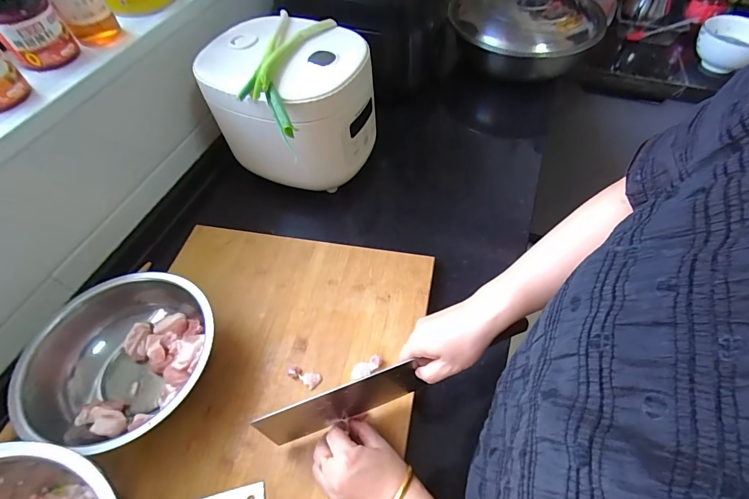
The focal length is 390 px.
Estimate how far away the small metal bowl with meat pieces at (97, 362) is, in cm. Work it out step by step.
Opposite edges: (23, 440), (186, 278)
Real size ≈ 27.5 cm
Size in the image = sqrt((186 - 23)^2 + (440 - 278)^2) = 230 px
Depth = focal length * real size / size in the image = 390 * 27.5 / 230 = 46.6 cm
